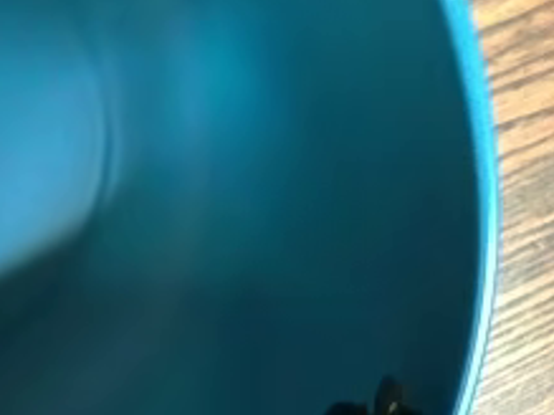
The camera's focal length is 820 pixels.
**depth of the surface at (249, 122)
Answer in cm. Reply in plain English.**
From the viewpoint of this photo, the surface at (249, 122) is 15.9 cm away.

**The surface at (542, 13) — depth, in cm? Reply in plain English.**
The camera is separated from the surface at (542, 13) by 18.9 cm.

**Compare the surface at (552, 244) with the surface at (61, 350): which one is closer to the camera? Reply in plain English.**
Looking at the surface at (552, 244) and the surface at (61, 350), the camera sits closer to the surface at (61, 350).

**How far does the camera sit from the surface at (226, 165), in cm? Reply in plain English.**
From the viewpoint of this photo, the surface at (226, 165) is 16.7 cm away.

**How far off is the surface at (6, 385) from whoever took this picture, in cm? Reply in plain English.**
The distance between the camera and the surface at (6, 385) comes out to 18.6 cm.

**Can you estimate how far the surface at (542, 13) is from the surface at (61, 350), in cm? Reply in plain English.**
The surface at (61, 350) and the surface at (542, 13) sit about 13.3 cm from each other.

**How far away from the viewer does the surface at (26, 269) sit, in cm? Reply in plain English.**
From where the picture was taken, the surface at (26, 269) is about 18.2 cm away.

